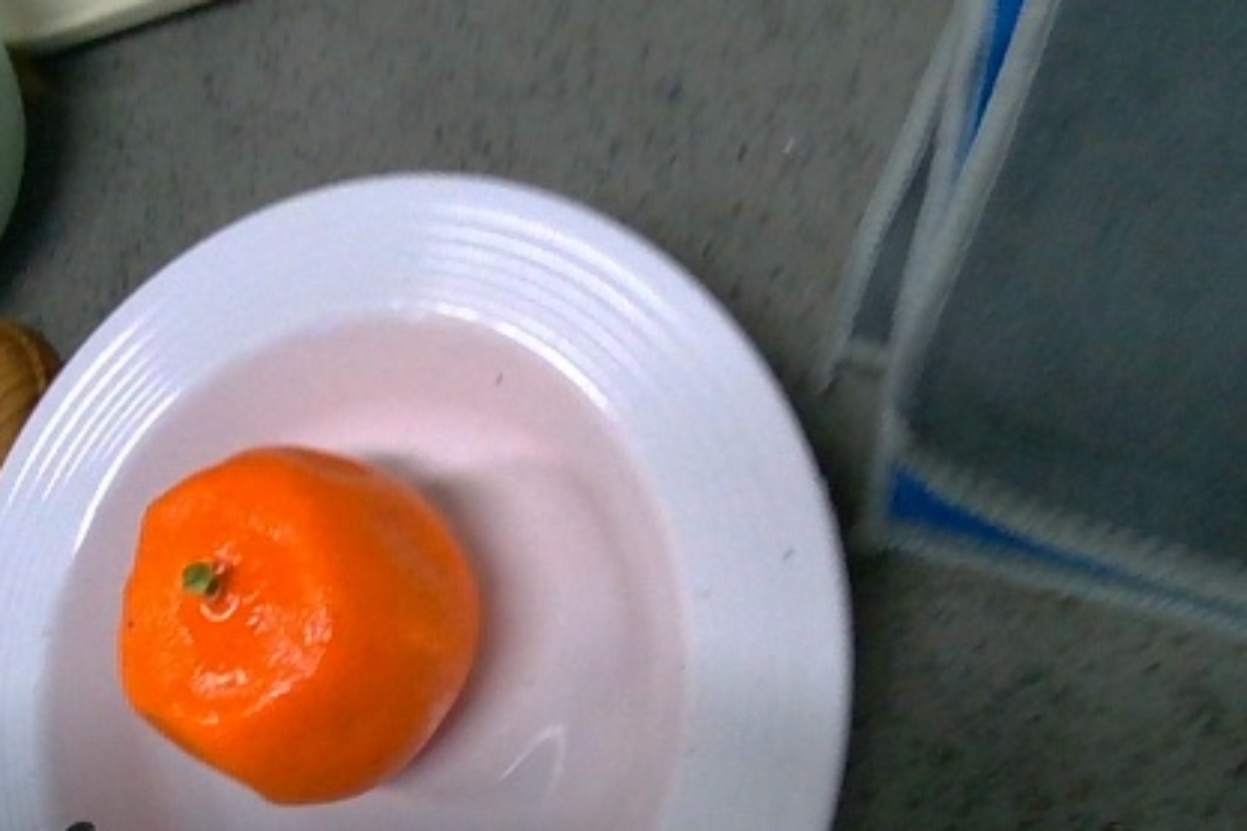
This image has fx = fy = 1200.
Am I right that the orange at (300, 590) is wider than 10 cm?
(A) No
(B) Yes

(A)

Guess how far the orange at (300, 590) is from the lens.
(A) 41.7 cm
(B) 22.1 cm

(B)

